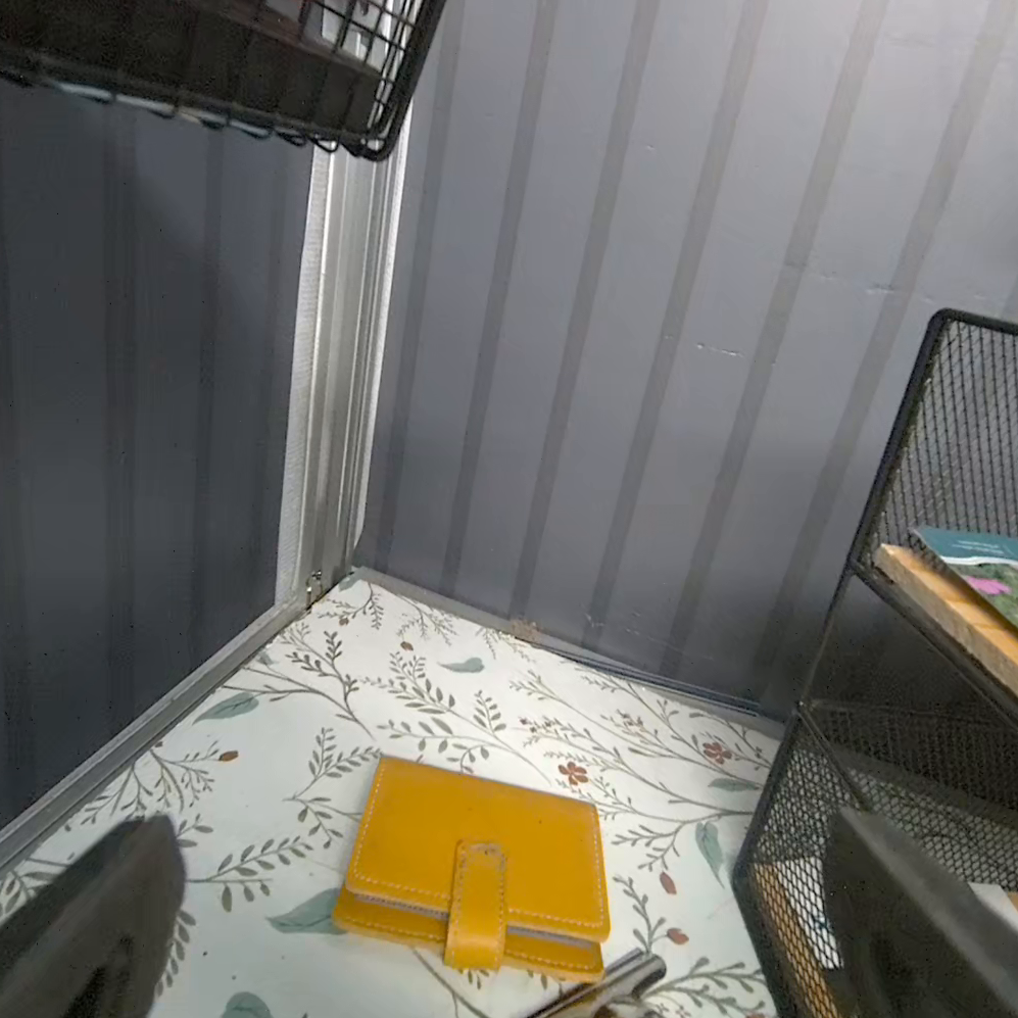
**What gripper opening do I need for the yellow wallet?
A) 1 inch
B) 2 inches
C) 4 inches**
C

